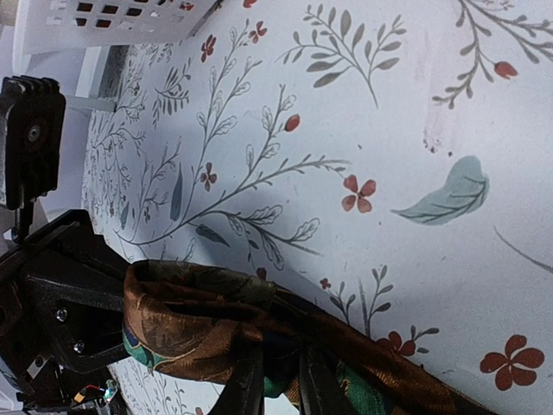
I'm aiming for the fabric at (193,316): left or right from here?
left
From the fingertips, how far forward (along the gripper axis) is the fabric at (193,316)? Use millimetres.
6 millimetres
